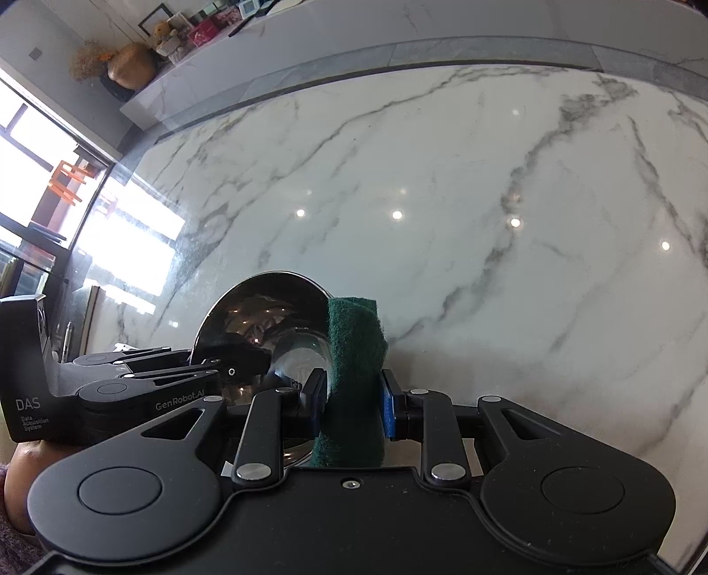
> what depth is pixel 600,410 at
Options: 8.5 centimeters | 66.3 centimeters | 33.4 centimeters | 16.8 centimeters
16.8 centimeters
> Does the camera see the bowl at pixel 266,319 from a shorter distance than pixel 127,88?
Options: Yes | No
Yes
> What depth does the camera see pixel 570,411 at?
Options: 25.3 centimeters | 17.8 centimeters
17.8 centimeters
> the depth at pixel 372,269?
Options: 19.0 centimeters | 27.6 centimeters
27.6 centimeters
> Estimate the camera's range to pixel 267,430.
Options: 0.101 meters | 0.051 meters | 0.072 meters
0.072 meters
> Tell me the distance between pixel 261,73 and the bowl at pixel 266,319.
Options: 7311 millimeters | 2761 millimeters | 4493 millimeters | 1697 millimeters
1697 millimeters
